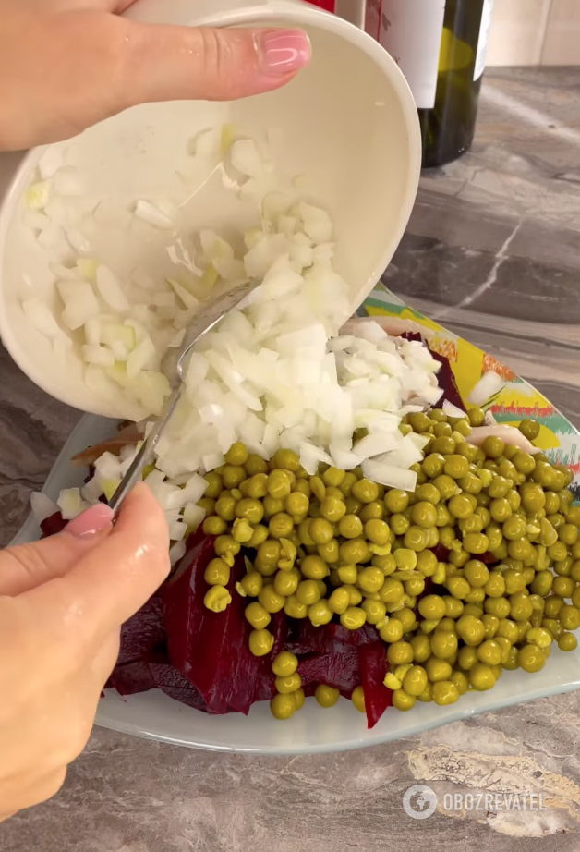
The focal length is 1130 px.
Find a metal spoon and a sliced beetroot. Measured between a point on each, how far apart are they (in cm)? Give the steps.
Metal spoon: at (177, 380), depth ≈ 35.1 cm
Sliced beetroot: at (215, 637), depth ≈ 32.9 cm
Difference in the image plane ≈ 7.6 cm
Depth difference = 35.1 - 32.9 = 2.2 cm
Distance = √(difference in the image plane² + depth difference²) = √(7.6² + 2.2²) = 7.9 cm
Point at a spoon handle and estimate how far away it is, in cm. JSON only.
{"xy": [145, 452], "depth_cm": 32.7}
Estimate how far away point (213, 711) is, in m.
0.325
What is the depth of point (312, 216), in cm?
37.4
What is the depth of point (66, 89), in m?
0.274
